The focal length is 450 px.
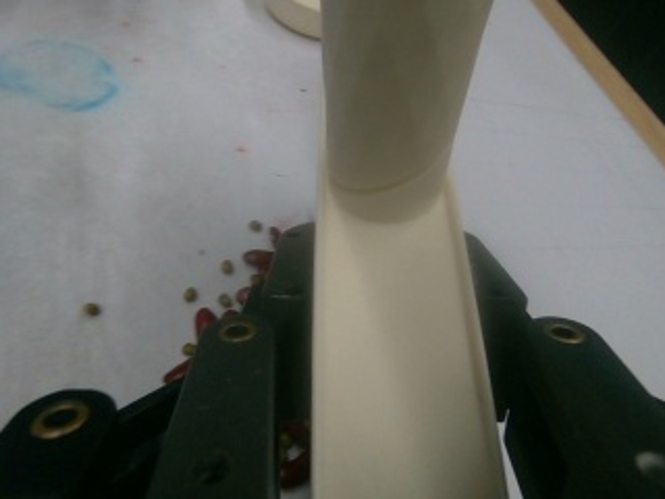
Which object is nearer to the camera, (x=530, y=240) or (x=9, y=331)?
(x=9, y=331)

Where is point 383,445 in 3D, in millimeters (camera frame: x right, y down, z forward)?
(8, 29, 68)

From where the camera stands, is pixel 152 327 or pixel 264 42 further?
pixel 264 42

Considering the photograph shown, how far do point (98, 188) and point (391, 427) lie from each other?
0.152 meters

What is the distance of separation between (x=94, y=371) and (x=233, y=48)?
18.7cm

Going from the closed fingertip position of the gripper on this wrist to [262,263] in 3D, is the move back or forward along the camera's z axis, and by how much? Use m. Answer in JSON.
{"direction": "forward", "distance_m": 0.063}

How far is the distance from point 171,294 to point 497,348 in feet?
0.382

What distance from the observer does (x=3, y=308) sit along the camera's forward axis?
13.9 cm

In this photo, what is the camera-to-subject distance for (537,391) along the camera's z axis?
0.206 ft

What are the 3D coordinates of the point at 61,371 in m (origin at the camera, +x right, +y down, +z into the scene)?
(-0.080, 0.036, 0.134)

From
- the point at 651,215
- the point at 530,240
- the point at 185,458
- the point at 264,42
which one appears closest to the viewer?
the point at 185,458

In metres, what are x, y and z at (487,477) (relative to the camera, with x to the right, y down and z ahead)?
(0.022, 0.033, 0.065)

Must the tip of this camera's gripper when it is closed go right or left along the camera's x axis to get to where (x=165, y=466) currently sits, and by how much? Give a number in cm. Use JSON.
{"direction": "left", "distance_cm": 2.8}

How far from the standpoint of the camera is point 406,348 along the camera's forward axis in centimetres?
7.6

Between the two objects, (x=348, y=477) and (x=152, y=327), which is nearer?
(x=348, y=477)

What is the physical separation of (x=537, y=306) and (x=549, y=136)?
14.9 centimetres

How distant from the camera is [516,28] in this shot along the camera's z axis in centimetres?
39.2

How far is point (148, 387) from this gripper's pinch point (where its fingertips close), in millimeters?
80

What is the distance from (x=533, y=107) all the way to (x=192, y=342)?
28.7cm

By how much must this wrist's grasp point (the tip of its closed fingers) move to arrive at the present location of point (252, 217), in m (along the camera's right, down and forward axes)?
(-0.043, -0.020, 0.076)

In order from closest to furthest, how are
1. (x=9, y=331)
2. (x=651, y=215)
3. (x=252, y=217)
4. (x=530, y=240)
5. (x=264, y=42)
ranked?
1. (x=9, y=331)
2. (x=252, y=217)
3. (x=530, y=240)
4. (x=264, y=42)
5. (x=651, y=215)

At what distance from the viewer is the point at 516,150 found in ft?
0.920

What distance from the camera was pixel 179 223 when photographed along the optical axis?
17.5cm

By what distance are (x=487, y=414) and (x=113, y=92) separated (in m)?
0.206

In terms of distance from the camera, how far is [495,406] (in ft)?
0.249

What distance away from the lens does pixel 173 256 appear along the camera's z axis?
6.55 inches

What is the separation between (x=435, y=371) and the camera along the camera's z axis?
7.4cm
